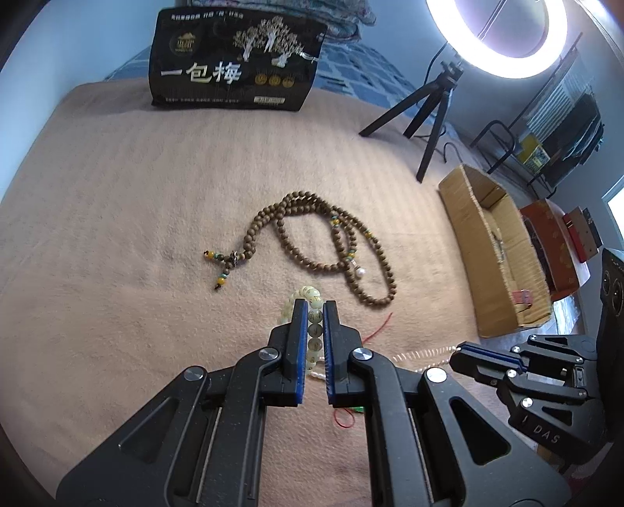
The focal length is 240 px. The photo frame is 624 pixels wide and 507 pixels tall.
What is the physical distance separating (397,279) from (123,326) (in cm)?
25.8

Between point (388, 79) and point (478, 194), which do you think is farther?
point (388, 79)

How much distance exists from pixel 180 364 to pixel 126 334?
0.165ft

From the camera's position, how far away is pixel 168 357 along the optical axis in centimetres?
13.9

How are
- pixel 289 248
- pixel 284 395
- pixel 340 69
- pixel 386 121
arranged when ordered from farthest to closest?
pixel 340 69
pixel 386 121
pixel 289 248
pixel 284 395

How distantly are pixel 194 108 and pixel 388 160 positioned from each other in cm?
30.5

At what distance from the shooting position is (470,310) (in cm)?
25.3

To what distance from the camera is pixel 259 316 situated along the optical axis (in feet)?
0.586

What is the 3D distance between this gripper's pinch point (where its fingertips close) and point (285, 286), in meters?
0.071

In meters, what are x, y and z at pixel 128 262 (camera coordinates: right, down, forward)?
(-0.156, 0.014, 0.158)

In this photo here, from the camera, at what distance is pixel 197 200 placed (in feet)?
0.686

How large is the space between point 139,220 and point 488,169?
2.092 metres

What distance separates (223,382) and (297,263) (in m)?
0.148

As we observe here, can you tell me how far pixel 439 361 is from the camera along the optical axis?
8.08 inches

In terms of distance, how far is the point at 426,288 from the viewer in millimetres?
245

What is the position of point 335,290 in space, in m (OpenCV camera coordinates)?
(0.020, 0.039, 0.211)

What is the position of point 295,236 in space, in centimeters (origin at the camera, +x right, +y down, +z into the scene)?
(-1.7, -1.0, 22.5)

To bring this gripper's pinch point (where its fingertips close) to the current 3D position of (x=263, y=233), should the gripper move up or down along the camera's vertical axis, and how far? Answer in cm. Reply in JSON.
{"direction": "up", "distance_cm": 4.6}

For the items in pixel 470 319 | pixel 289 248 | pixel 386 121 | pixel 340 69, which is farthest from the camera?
pixel 340 69

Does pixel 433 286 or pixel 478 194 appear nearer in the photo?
pixel 433 286

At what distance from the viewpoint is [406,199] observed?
0.312 m

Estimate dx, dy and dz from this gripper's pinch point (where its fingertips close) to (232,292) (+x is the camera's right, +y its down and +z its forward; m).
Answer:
(-0.064, 0.002, 0.051)

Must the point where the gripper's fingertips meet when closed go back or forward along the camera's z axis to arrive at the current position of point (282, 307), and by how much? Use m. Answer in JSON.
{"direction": "forward", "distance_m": 0.057}

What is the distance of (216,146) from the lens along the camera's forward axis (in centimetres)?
25.0

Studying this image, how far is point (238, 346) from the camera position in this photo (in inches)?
6.39

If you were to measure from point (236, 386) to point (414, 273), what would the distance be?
23.3 cm

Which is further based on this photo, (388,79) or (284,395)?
(388,79)
